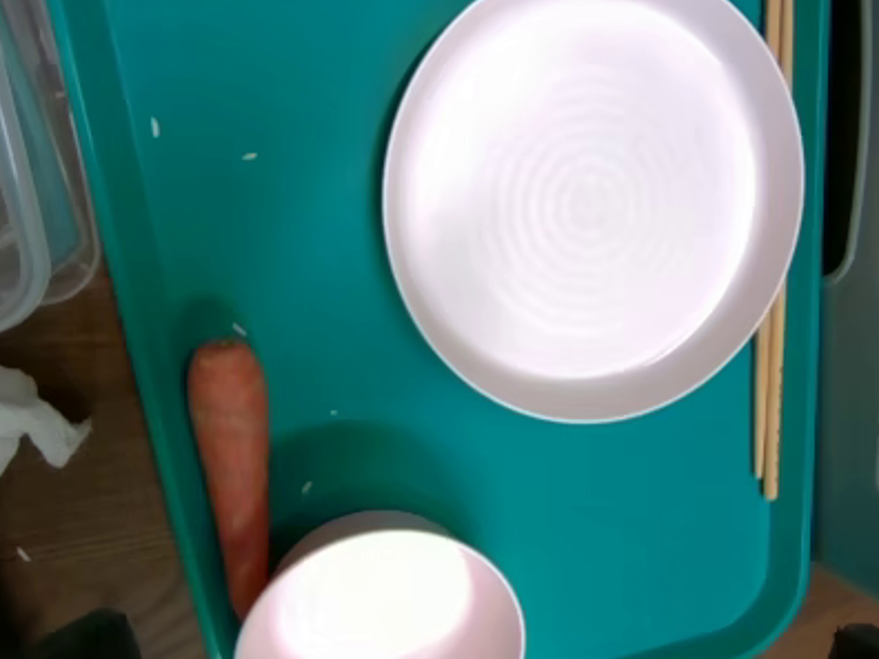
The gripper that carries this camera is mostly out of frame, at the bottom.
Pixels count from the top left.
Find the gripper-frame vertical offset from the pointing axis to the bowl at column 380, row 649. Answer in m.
Shift 0.183m down.
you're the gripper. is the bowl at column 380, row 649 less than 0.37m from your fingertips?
Yep.
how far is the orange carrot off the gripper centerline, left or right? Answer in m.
0.097m left to line up with the orange carrot.
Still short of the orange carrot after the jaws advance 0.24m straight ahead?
Nope.
